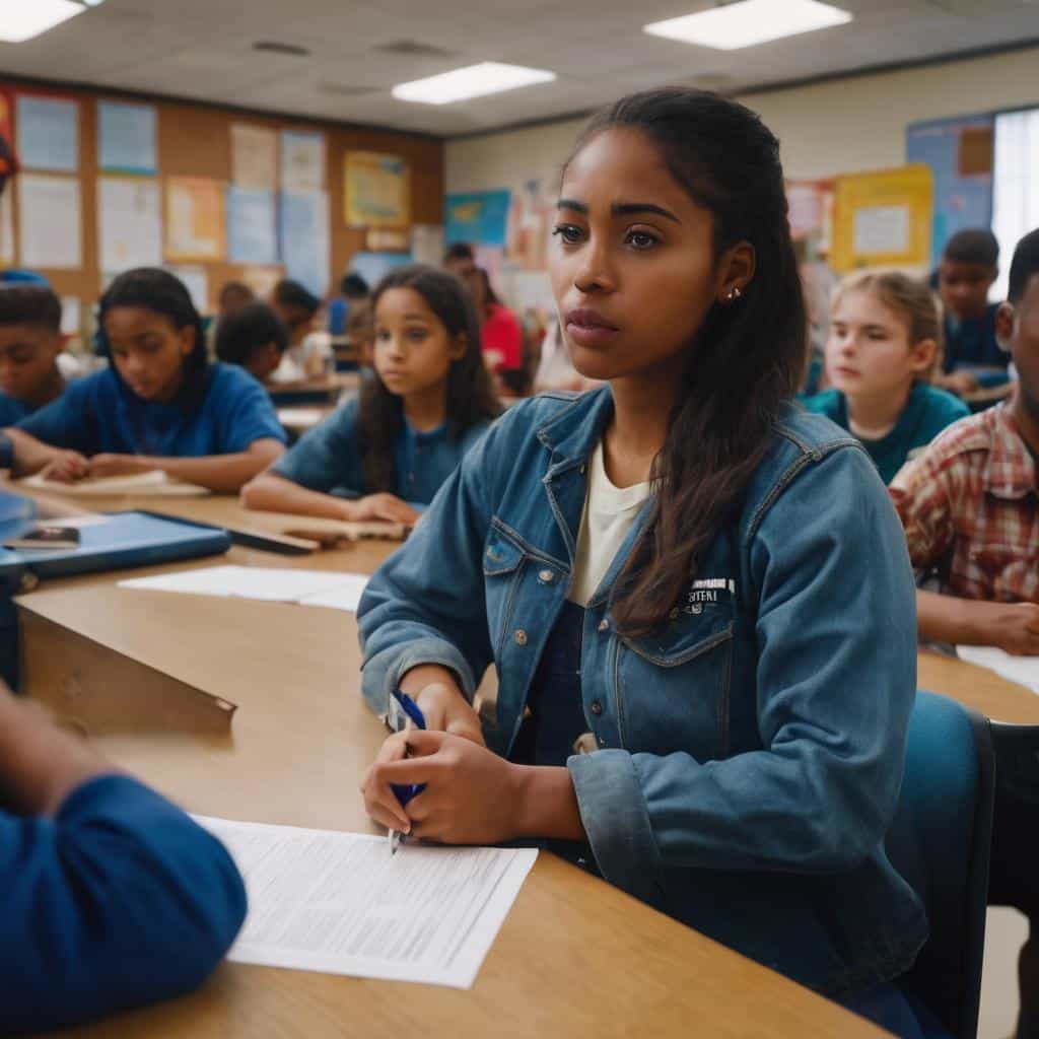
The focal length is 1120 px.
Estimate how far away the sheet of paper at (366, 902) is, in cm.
77.0
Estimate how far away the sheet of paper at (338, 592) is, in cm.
165.5
